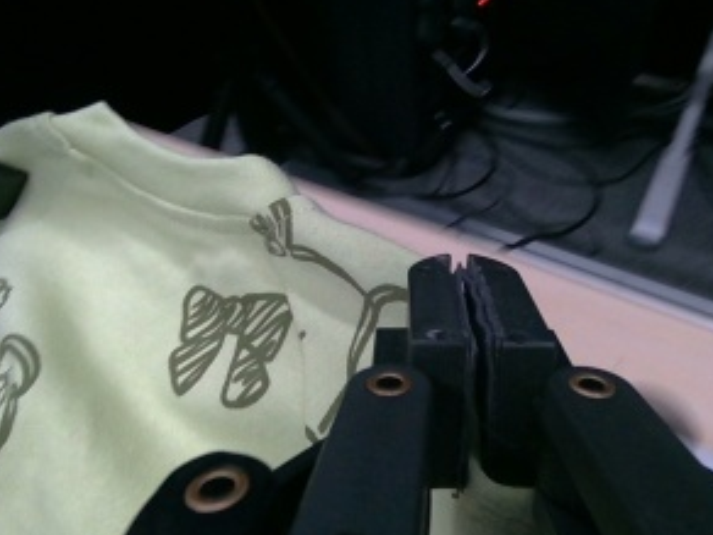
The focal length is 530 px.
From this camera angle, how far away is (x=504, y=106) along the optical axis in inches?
63.38

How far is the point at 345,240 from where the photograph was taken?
0.180 m

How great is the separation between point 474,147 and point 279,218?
4.792ft

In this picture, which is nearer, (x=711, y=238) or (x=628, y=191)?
(x=711, y=238)

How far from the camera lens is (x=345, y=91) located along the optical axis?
1.317 metres

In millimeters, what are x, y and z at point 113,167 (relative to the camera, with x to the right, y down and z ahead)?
(-90, -38, 206)

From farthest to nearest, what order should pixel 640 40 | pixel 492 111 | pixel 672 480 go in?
pixel 492 111
pixel 640 40
pixel 672 480

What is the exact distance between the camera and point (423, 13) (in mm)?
1220

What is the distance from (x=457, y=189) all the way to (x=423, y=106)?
0.254 m

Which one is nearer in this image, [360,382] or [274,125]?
[360,382]

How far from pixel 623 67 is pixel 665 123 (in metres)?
0.359

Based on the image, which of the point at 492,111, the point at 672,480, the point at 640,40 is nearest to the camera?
the point at 672,480

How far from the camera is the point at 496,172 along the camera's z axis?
4.841 ft

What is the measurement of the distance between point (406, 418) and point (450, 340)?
0.016 meters

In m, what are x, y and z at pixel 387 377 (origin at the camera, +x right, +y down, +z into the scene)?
(0.004, 0.015, 0.072)

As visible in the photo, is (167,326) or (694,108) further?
(694,108)

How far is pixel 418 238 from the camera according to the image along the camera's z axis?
377 millimetres

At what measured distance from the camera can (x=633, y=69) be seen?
117.8 centimetres

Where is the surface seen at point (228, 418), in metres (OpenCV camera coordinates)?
(-0.043, 0.052, 0.187)

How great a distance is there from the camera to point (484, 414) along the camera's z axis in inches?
3.02

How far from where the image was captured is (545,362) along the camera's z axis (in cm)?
7.3

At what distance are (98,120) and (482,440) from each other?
18.4 centimetres

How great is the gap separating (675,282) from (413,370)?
1.280 meters
